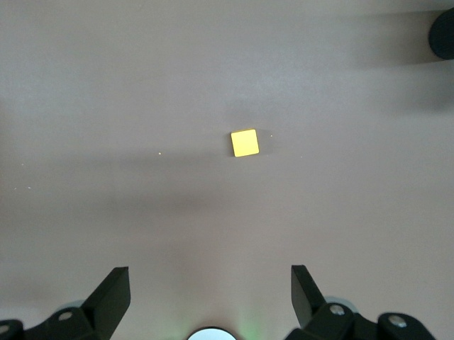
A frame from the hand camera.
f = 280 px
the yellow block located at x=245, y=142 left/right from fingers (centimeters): 4.7 right
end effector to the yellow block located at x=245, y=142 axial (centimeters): 39.9
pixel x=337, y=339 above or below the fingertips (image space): below
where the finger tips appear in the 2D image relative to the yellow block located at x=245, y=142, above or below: below
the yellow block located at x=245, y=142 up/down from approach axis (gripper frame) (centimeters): 7.2 up
